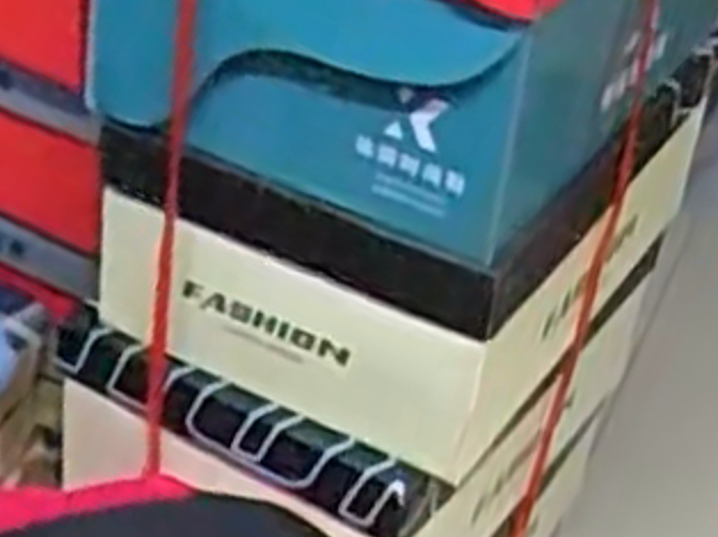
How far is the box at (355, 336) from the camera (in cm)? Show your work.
Edge pixels: (96, 305), (680, 210)
Physical size ~ 30.9 cm
Size in the image = sqrt((680 - 96)**2 + (305 - 210)**2) = 592 px
Focal length ~ 1540 px
Depth = focal length * physical size / size in the image = 1540 * 30.9 / 592 = 80.4 cm
